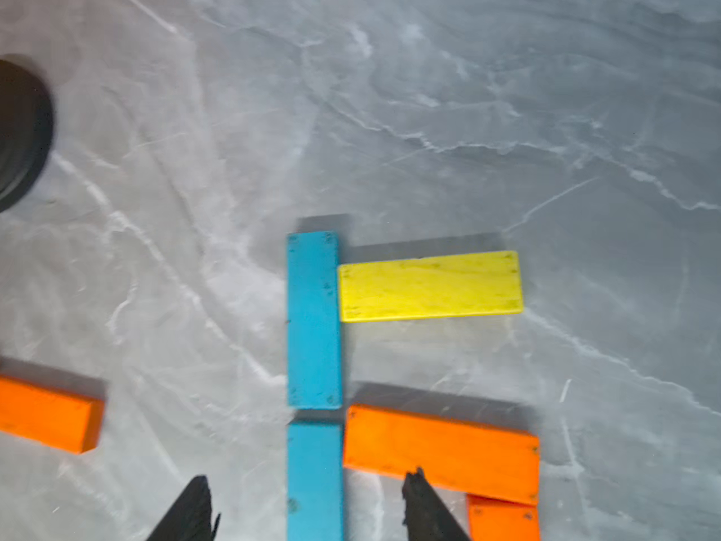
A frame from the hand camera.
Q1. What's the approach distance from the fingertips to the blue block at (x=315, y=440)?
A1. Roughly 8.0 cm ahead of the tips.

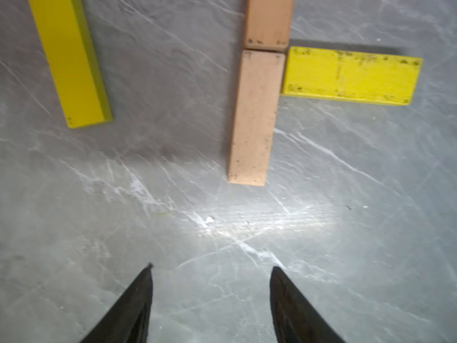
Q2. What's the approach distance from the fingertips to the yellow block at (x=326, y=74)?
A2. Roughly 8.2 cm ahead of the tips.

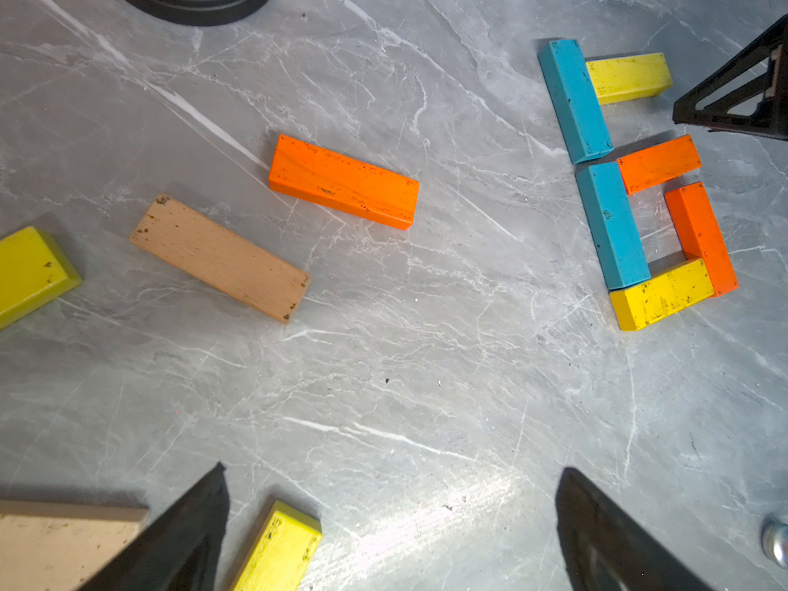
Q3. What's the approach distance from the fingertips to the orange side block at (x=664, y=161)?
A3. Roughly 23.6 cm ahead of the tips.

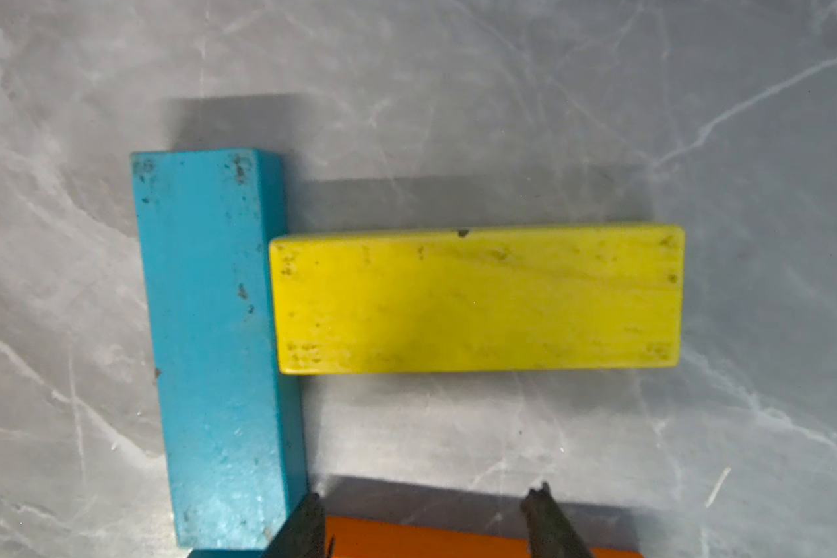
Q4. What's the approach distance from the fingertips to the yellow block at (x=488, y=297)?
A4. Roughly 2.2 cm ahead of the tips.

